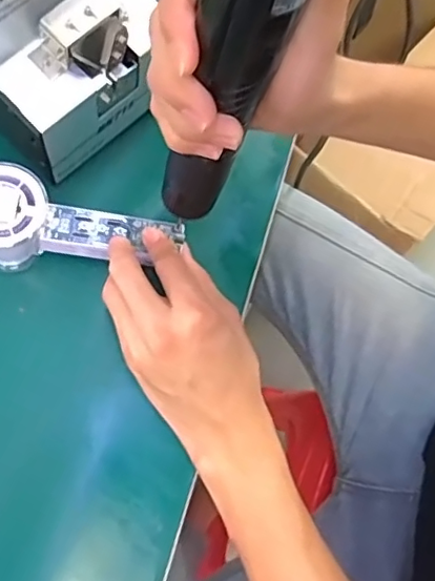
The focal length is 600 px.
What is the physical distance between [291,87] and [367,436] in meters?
0.415

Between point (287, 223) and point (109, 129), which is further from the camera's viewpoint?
point (287, 223)

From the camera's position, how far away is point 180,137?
26.7 centimetres

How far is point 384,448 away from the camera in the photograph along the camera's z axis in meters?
0.579

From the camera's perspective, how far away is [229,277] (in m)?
0.427

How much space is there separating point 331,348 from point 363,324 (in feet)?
0.128

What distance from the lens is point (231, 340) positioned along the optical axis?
14.28 inches

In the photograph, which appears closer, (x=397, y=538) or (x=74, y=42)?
(x=74, y=42)

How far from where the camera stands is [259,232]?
0.446m

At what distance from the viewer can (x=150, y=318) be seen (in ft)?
1.102

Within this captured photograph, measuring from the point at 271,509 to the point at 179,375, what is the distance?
0.096 m

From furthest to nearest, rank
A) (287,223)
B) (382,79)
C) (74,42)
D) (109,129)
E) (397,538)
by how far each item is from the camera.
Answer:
(287,223) > (397,538) > (109,129) > (74,42) > (382,79)

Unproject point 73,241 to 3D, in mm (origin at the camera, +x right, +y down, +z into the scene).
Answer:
(-96, -33, 385)

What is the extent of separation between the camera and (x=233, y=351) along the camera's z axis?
363 millimetres

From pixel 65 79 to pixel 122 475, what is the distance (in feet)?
0.850

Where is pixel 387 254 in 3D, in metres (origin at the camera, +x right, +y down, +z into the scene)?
(0.173, -0.038, 0.650)

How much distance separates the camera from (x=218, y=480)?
0.363m

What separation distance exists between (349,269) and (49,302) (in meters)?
0.330

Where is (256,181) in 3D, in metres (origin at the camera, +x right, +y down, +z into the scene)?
(0.028, -0.083, 0.456)

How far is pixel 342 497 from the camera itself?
1.910 ft

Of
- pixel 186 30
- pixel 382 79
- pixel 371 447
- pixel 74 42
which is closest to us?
pixel 186 30

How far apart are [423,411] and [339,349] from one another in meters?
0.093

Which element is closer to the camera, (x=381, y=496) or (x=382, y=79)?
(x=382, y=79)
